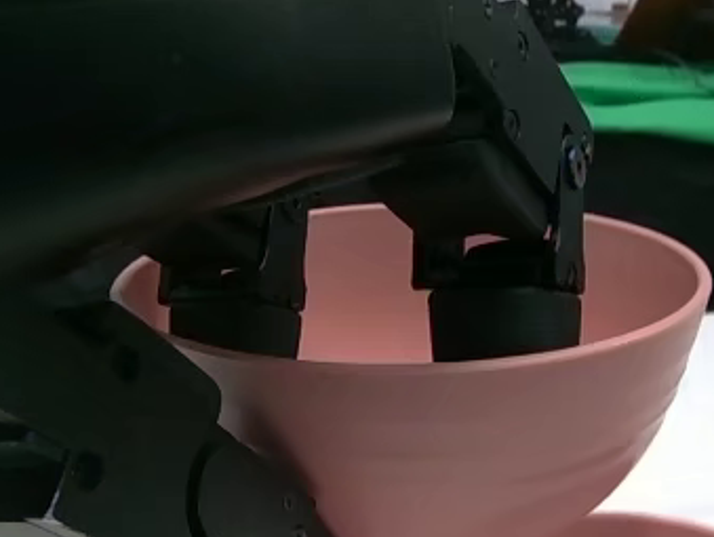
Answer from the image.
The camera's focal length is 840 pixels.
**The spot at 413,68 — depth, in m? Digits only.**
0.085

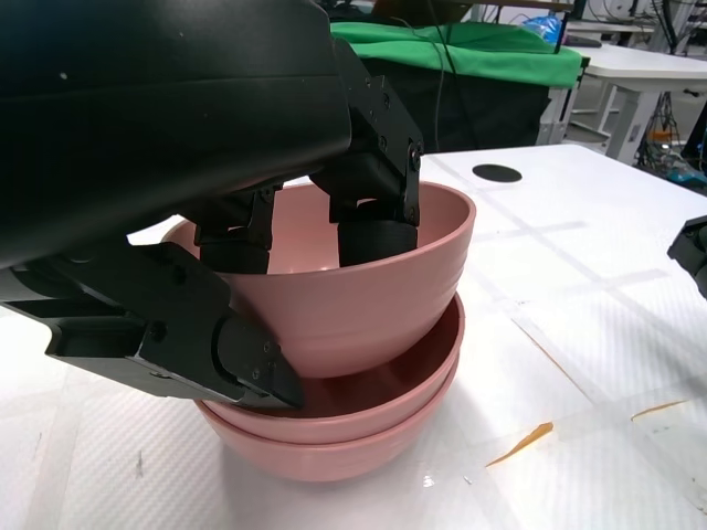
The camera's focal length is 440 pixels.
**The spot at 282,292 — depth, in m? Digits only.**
0.120

